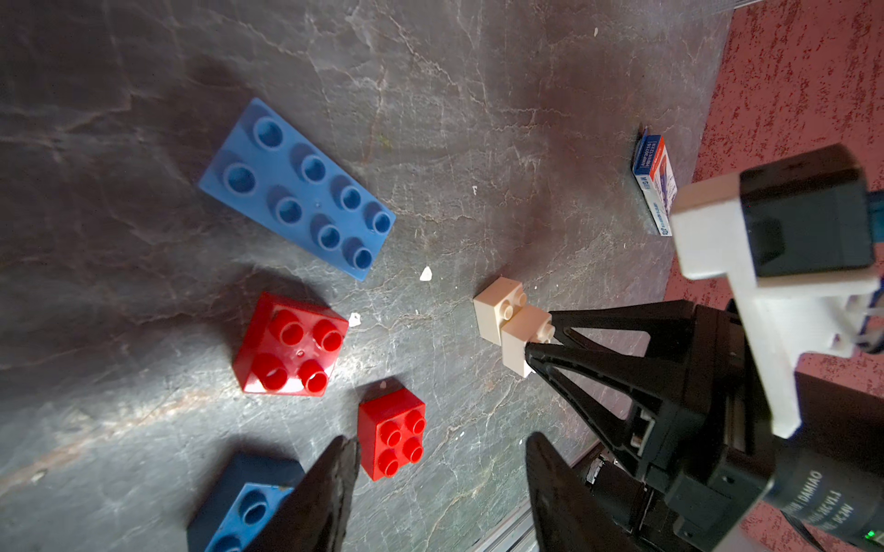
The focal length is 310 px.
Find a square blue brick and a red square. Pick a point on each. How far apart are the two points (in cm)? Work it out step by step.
Square blue brick: at (259, 480), depth ≈ 12.2 cm
Red square: at (293, 342), depth ≈ 11.4 cm
Difference across the image ≈ 5.6 cm
Depth difference = 12.2 - 11.4 = 0.8 cm
Straight-line distance = √(difference across the image² + depth difference²) = √(5.6² + 0.8²) = 5.7 cm
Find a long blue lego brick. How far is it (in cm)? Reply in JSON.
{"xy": [271, 175], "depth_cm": 10.3}
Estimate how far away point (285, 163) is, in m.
0.105
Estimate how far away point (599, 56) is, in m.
0.265
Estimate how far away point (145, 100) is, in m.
0.093
